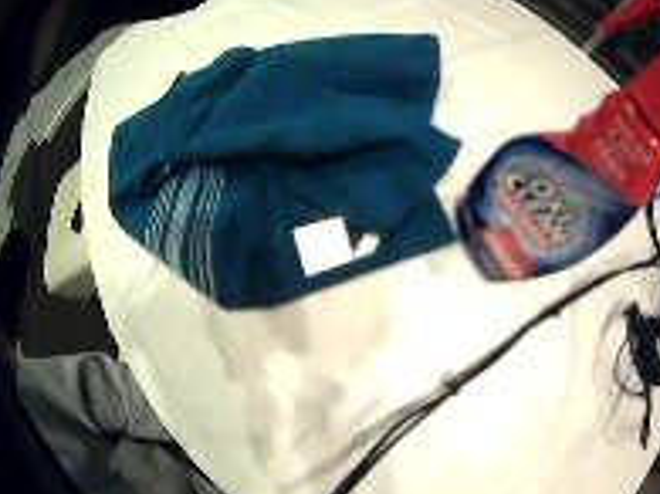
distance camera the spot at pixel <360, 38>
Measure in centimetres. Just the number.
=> 25.3
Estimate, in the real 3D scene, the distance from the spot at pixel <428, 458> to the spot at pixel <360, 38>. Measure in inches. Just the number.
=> 16.4
